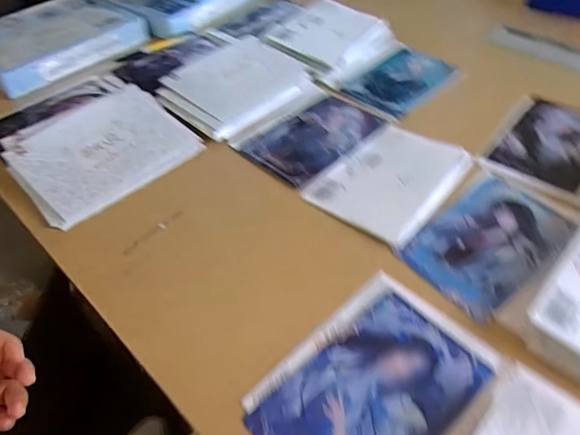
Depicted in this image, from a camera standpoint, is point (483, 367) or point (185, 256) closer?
point (483, 367)

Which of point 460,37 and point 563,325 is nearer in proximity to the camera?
point 563,325

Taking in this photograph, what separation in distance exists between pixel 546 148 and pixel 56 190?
57.6cm

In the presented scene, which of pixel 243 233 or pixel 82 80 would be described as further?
pixel 82 80

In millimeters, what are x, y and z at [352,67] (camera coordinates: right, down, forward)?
(94, -226, 681)

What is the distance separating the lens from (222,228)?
0.497m

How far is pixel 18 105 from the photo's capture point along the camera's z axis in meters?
0.667

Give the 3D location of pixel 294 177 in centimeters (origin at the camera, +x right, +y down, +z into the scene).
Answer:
(0.5, -4.6, 52.7)

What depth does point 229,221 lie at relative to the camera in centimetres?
50.1

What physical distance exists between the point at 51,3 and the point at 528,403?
91.9 cm

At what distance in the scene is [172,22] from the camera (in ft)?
2.648

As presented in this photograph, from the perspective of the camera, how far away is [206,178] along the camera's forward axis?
21.24 inches

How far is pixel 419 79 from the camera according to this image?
66.1 cm

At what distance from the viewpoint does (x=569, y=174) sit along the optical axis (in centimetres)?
52.1

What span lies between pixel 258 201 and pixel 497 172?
27.8 centimetres

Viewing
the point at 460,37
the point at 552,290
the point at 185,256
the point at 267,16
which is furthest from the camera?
the point at 460,37

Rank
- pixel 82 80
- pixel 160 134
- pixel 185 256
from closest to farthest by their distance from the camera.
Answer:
pixel 185 256, pixel 160 134, pixel 82 80

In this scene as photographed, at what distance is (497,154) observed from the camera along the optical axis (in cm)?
53.9

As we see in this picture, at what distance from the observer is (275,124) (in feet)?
2.025

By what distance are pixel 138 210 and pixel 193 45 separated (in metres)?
0.389

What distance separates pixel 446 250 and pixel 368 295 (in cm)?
9.6

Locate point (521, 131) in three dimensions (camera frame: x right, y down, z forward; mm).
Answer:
(297, -110, 578)

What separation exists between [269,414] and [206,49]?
622 millimetres
